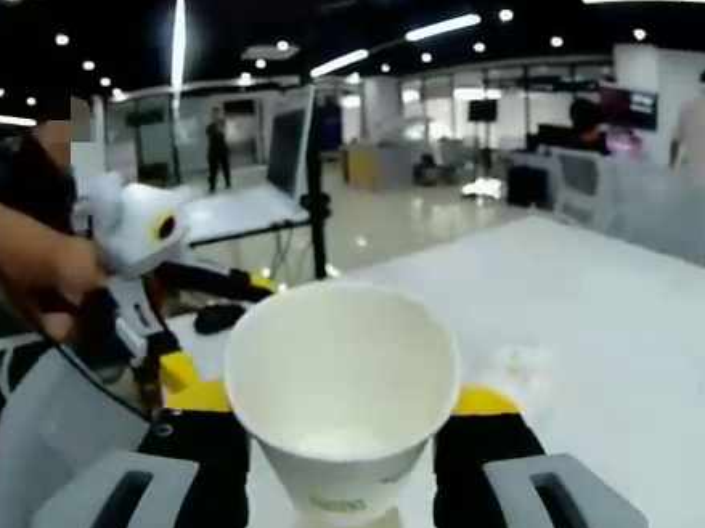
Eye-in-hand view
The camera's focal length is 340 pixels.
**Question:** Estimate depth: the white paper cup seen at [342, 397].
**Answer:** The white paper cup seen at [342, 397] sits about 0.132 m away.

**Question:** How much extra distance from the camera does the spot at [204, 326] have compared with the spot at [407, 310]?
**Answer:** The spot at [204, 326] sits 0.415 m further back.

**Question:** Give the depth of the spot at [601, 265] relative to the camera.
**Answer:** Approximately 0.691 m.

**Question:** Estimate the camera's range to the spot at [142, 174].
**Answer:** About 5.571 m.

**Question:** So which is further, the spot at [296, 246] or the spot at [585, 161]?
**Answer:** The spot at [296, 246] is the farther one.

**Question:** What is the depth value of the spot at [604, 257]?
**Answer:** It's roughly 0.732 m from the lens.

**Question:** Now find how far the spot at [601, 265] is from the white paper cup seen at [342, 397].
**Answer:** Best guess: 0.844 m.

